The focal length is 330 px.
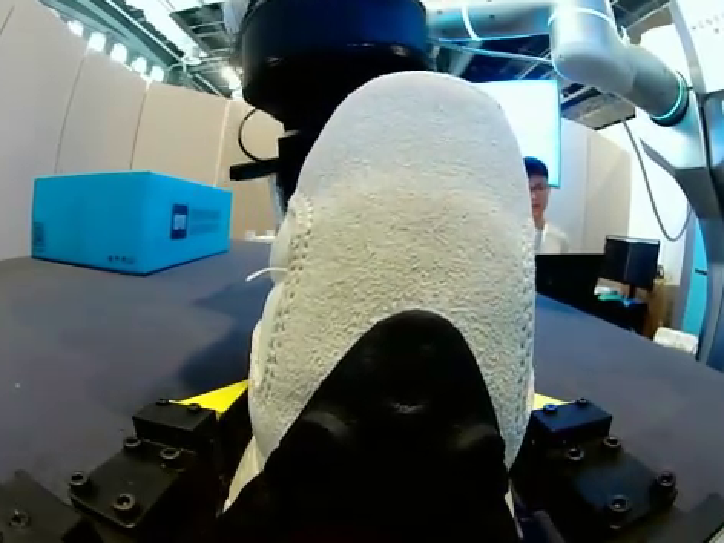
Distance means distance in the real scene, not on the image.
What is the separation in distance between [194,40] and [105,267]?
18.495 feet

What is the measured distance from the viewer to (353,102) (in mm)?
74

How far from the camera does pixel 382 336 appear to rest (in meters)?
0.062

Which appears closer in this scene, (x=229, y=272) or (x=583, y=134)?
(x=229, y=272)

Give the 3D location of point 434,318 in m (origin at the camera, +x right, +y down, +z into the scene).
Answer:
(0.014, 0.009, 0.063)

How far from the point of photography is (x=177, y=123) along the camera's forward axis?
2153 mm

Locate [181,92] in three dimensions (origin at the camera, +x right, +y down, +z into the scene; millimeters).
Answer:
(-1519, -1465, 2095)

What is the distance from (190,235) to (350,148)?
0.521m

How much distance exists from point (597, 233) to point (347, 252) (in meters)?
2.779

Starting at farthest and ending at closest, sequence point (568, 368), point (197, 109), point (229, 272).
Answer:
point (197, 109)
point (229, 272)
point (568, 368)

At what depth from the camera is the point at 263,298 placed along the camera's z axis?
14.08 inches

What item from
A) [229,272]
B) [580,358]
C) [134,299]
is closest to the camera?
[580,358]

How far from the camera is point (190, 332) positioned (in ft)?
0.741

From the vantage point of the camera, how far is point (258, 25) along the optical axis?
0.084 m

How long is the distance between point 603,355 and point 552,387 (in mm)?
112

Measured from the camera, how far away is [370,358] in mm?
61

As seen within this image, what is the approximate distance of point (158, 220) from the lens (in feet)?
1.281

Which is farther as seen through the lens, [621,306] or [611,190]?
[611,190]

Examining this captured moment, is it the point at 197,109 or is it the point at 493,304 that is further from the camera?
the point at 197,109

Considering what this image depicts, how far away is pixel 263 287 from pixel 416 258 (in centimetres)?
36.8

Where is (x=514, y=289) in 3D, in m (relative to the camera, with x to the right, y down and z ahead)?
(0.034, 0.004, 0.066)

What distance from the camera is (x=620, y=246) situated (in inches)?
75.55

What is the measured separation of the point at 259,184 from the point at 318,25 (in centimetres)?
261.1
